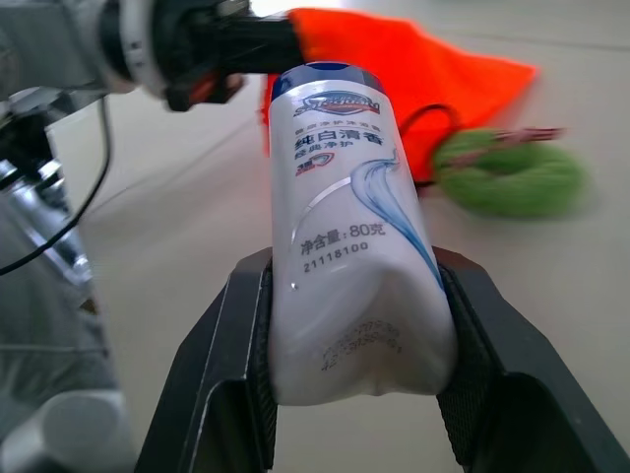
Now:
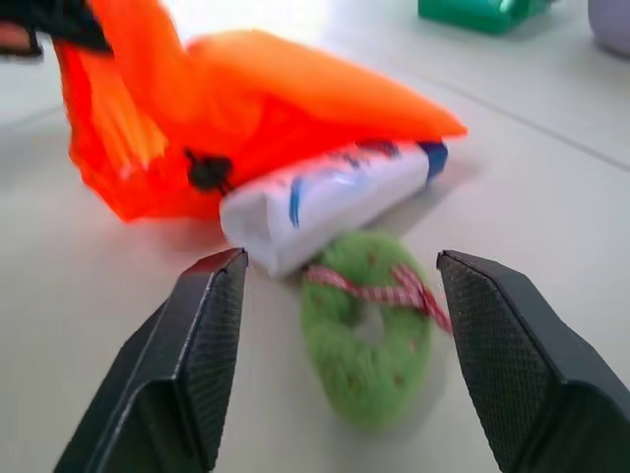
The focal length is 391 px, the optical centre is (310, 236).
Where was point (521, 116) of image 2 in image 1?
[537, 47]
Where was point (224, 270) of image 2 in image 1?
on the gripper
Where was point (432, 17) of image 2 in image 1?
out of view
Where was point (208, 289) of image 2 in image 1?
on the gripper
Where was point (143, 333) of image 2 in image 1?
on the gripper
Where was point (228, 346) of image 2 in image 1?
on the gripper
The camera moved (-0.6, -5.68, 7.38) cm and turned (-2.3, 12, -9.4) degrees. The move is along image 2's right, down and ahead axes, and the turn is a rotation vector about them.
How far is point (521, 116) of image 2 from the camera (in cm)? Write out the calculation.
In image 1: (537, 47)
Lens distortion: small
Without the rotation = (537, 47) rotated by (2.3, -12, 9.4) degrees = (467, 77)
Parallax in x = 467 − 521 = -54 px
Pixels from centre = 467 − 310 = 157 px
Depth = (focal length × move right − pixels from centre × move ahead) ÷ parallax = (391 × (-0.6) − 157 × 7.38) ÷ (-54) = (-234.6 − 1158.66) ÷ (-54) = -1393.26 ÷ (-54) = 25.8 cm
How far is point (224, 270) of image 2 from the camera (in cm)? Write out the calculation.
In image 1: it moves with the camera, so can't triangulate
Estimated depth ≈ 8.3 cm
